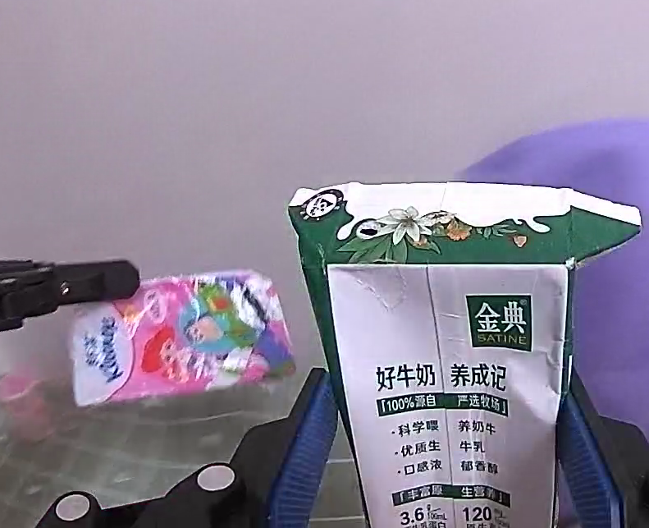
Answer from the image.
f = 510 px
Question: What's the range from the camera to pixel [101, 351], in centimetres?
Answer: 22.2 cm

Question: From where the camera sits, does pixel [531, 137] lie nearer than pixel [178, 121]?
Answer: yes

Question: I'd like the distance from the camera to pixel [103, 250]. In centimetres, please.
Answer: 45.8 cm

